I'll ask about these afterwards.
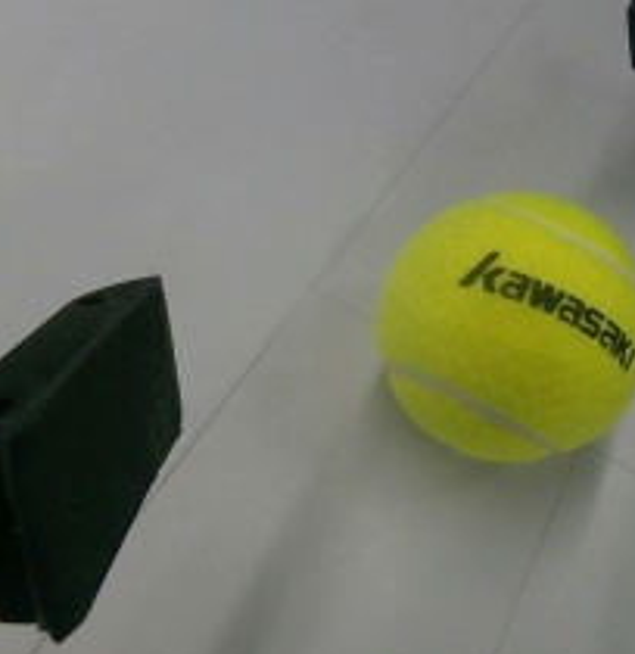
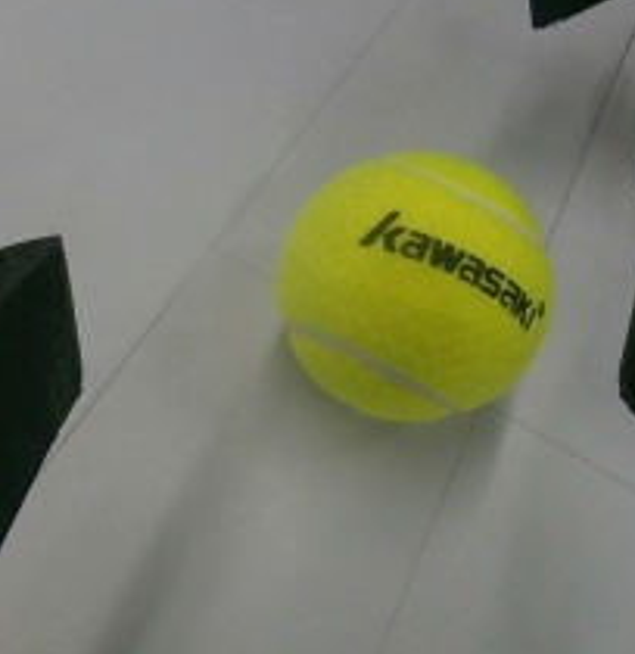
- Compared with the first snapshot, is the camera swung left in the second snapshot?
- no
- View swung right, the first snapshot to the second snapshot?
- yes
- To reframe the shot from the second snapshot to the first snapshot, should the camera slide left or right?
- left
